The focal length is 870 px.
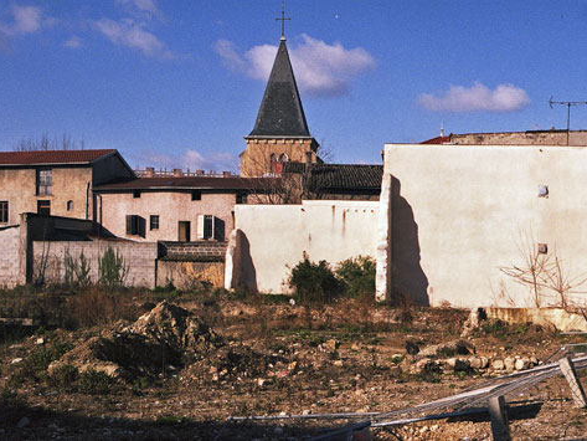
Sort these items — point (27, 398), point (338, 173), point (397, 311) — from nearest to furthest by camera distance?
point (27, 398) → point (397, 311) → point (338, 173)

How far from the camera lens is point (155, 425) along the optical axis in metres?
11.5

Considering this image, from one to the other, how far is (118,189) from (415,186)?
1058 inches

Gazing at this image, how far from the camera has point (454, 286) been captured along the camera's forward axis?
1241 inches

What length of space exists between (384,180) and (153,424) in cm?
2099

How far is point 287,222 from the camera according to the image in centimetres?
3355

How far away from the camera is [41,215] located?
42113mm

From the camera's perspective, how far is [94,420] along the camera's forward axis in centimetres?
1204

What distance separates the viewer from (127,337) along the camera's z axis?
1729cm

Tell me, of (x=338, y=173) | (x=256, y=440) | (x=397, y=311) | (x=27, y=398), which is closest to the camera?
(x=256, y=440)

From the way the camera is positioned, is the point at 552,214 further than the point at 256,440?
Yes

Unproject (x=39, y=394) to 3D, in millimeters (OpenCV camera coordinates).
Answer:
(-4020, 2766, 14352)

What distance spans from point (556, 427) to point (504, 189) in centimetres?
2204

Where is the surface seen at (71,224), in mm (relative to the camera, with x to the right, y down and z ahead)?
(-11717, 197, 47741)

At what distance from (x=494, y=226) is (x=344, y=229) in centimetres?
568

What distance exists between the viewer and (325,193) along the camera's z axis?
1847 inches

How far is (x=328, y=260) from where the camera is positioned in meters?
33.1

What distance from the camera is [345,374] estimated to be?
1644 cm

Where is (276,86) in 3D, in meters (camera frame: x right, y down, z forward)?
(-1.46, -11.69, 76.45)

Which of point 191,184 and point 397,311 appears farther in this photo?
point 191,184

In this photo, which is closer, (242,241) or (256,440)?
(256,440)

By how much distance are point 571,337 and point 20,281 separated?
2664cm

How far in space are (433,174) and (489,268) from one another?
403 cm
